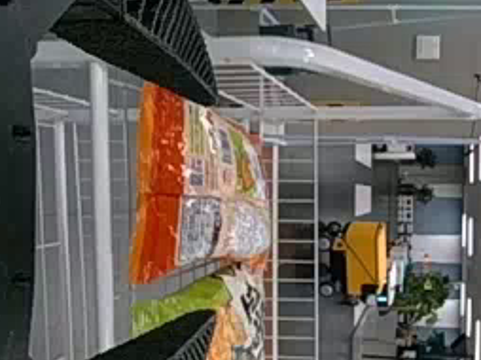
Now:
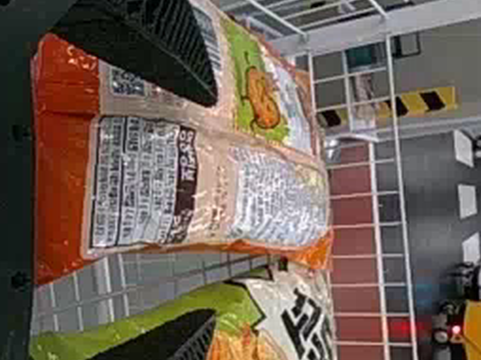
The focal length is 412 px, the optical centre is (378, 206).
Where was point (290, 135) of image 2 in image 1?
[256, 191]
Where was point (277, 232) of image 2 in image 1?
[248, 248]
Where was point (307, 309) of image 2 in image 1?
[253, 294]
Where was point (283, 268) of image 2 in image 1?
[238, 267]
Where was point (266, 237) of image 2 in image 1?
[242, 252]
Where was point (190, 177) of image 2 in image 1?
[218, 224]
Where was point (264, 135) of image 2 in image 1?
[246, 194]
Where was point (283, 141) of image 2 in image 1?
[253, 195]
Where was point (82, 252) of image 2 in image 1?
[175, 263]
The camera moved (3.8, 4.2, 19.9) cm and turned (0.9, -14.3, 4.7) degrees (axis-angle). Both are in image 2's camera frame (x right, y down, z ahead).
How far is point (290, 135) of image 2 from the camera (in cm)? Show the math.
In image 1: (256, 191)
Lens distortion: small
Without the rotation = (256, 191) rotated by (-0.9, 14.3, -4.7) degrees = (362, 203)
Parallax in x = 362 - 290 = 72 px
Pixels from centre = 362 - 378 = -16 px
Depth = (focal length * move right - pixels from centre * move ahead) / parallax = (412 * 3.8 - (-16) * 19.9) / 72 = (1565.6 - (-318.4)) / 72 = 1884 / 72 = 26.2 cm
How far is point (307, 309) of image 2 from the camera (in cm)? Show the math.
In image 1: (253, 294)
Lens distortion: small
Without the rotation = (253, 294) rotated by (-0.9, 14.3, -4.7) degrees = (367, 303)
Parallax in x = 367 - 307 = 60 px
Pixels from centre = 367 - 378 = -11 px
Depth = (focal length * move right - pixels from centre * move ahead) / parallax = (412 * 3.8 - (-11) * 19.9) / 60 = (1565.6 - (-218.9)) / 60 = 1784.5 / 60 = 29.7 cm
